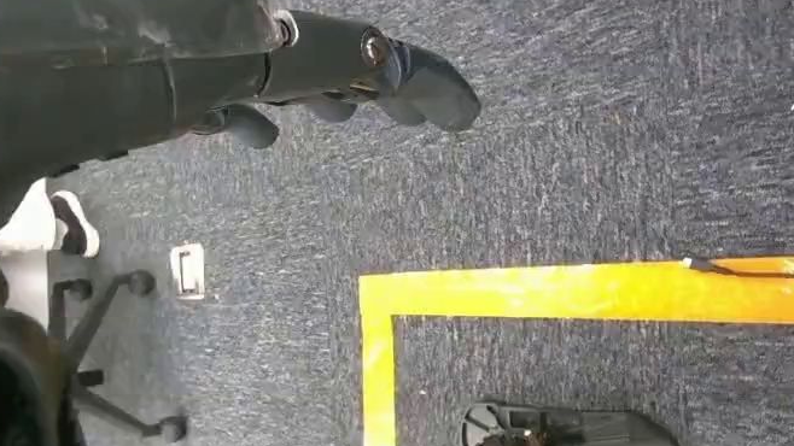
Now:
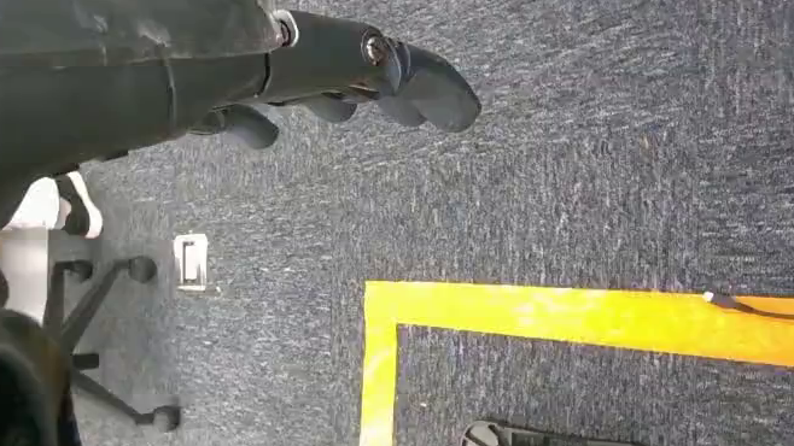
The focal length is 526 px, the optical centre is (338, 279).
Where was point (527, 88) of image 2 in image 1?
[501, 76]
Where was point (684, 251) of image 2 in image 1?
[662, 220]
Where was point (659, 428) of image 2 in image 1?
[650, 394]
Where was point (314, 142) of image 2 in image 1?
[300, 145]
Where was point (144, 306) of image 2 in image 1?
[145, 320]
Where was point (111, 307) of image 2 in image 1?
[113, 324]
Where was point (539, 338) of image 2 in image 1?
[530, 317]
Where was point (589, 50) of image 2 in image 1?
[557, 34]
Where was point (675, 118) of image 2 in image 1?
[643, 93]
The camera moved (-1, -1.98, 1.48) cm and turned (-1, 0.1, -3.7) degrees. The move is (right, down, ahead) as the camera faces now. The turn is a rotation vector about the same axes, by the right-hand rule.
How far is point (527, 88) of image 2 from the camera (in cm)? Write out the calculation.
Same point in image 1: (501, 76)
Lens distortion: small
Without the rotation = (501, 76) rotated by (1, -0.1, 3.7) degrees = (514, 77)
Parallax in x = 514 − 527 = -13 px
Pixels from centre = 514 − 338 = 176 px
Depth = (focal length × move right − pixels from centre × move ahead) / parallax = (526 × (-1) − 176 × 1.48) / (-13) = (-526 − 260.48) / (-13) = -786.48 / (-13) = 60.5 cm
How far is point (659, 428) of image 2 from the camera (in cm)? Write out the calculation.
Same point in image 1: (650, 394)
Lens distortion: small
Without the rotation = (650, 394) rotated by (1, -0.1, 3.7) degrees = (640, 404)
Parallax in y = 404 − 428 = -24 px
Pixels from centre = 404 − 279 = 125 px
Depth = (focal length × move down − pixels from centre × move ahead) / parallax = (526 × (-1.98) − 125 × 1.48) / (-24) = (-1041.48 − 185) / (-24) = -1226.48 / (-24) = 51.1 cm
